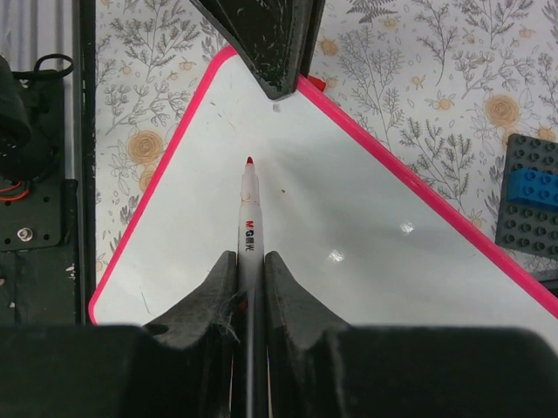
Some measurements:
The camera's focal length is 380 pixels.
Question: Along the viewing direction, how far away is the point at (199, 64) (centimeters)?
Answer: About 42.9cm.

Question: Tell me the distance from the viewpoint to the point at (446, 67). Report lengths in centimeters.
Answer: Somewhere near 45.3cm.

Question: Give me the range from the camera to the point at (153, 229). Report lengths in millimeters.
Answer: 254mm or so.

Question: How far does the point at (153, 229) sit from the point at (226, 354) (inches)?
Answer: Estimated: 7.2in.

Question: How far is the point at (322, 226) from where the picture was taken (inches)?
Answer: Roughly 7.6in.

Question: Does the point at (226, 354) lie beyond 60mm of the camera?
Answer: Yep.

